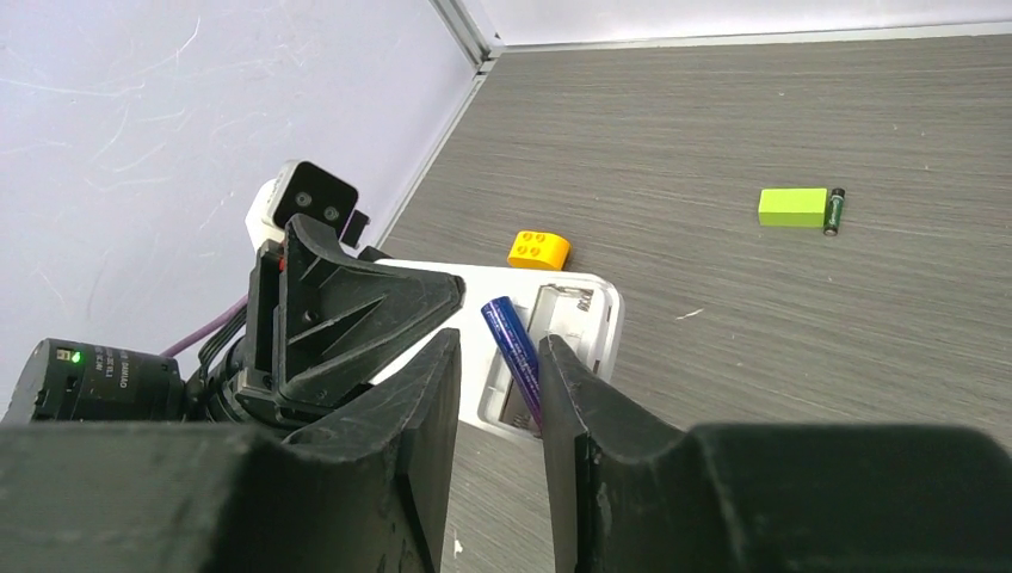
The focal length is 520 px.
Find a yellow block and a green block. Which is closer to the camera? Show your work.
Yellow block: at (538, 251), depth ≈ 52.3 cm
Green block: at (791, 208), depth ≈ 43.5 cm
Depths: 43.5 < 52.3
Answer: green block
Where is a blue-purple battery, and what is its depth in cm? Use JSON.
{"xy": [507, 328], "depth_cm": 15.5}
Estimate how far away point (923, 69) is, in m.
0.462
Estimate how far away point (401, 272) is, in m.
0.201
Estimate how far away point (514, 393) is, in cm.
15.9
